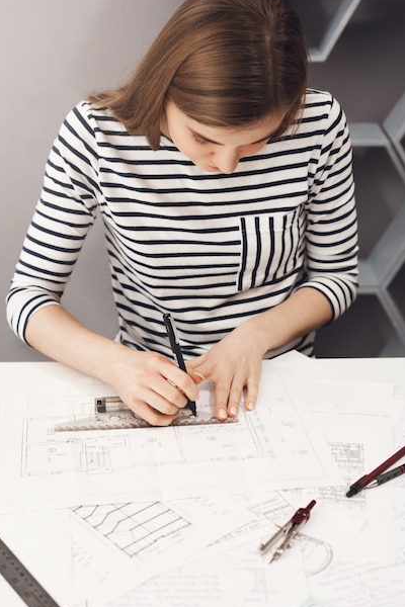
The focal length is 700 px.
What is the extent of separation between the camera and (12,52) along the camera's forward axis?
1472mm

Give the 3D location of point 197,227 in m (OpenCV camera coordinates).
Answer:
(-0.01, -0.13, 1.20)

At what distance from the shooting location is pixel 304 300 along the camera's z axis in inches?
49.7

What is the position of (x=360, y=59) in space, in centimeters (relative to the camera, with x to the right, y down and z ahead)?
(35, -54, 156)

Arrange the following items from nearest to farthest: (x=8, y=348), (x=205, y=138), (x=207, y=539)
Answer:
(x=207, y=539), (x=205, y=138), (x=8, y=348)

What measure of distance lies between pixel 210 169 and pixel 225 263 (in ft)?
0.66

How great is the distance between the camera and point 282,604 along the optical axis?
69 centimetres

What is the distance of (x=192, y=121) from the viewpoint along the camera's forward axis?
0.97 m

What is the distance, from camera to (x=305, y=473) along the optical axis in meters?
0.87

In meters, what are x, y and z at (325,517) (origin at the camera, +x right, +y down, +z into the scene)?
(0.14, 0.25, 0.80)

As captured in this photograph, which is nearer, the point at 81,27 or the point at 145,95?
the point at 145,95

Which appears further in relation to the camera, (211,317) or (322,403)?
(211,317)

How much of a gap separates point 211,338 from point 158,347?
0.36 ft

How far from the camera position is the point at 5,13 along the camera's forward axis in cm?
144

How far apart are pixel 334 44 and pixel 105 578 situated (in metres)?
1.20

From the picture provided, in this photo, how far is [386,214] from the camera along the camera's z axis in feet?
5.69

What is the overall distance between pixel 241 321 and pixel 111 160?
37 centimetres

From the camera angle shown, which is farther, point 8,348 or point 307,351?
point 8,348

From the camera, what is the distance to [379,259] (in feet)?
5.60

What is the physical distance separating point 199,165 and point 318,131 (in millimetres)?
243

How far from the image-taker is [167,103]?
1.02 m

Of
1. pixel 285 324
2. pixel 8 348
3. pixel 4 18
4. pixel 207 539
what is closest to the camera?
pixel 207 539

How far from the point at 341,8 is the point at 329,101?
39 centimetres
